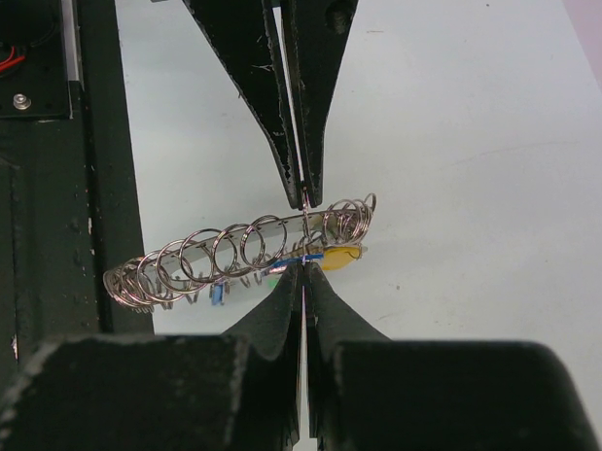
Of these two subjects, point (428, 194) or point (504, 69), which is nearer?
point (428, 194)

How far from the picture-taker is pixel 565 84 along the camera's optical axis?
568mm

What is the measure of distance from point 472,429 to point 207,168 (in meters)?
0.387

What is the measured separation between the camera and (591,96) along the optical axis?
0.575m

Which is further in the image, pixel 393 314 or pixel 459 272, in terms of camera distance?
pixel 459 272

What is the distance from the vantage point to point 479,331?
1.371 ft

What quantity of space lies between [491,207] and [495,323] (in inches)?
5.60

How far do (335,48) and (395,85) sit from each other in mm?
411

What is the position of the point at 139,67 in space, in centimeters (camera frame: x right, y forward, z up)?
(-17.2, 40.6, 16.9)

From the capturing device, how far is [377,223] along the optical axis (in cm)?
42.5

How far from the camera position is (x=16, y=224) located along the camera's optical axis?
1.090ft

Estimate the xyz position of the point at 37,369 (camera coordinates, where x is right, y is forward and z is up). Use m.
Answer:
(-0.023, 0.033, -0.013)

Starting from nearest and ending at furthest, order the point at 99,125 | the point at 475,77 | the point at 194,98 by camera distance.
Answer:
1. the point at 99,125
2. the point at 194,98
3. the point at 475,77

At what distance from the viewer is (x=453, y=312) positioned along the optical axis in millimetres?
417

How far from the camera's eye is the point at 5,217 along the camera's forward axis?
1.085 ft

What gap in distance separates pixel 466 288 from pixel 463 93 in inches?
10.51

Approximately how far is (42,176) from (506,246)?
50.7cm

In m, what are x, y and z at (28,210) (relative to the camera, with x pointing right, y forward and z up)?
(-0.242, 0.338, 0.013)

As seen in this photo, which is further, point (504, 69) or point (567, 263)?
point (504, 69)

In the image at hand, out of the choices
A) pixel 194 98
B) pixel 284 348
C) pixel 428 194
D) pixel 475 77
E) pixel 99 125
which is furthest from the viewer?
pixel 475 77

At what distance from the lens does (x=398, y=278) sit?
41.3 cm

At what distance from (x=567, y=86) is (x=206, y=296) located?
1.991 ft

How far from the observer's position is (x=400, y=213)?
0.436 metres
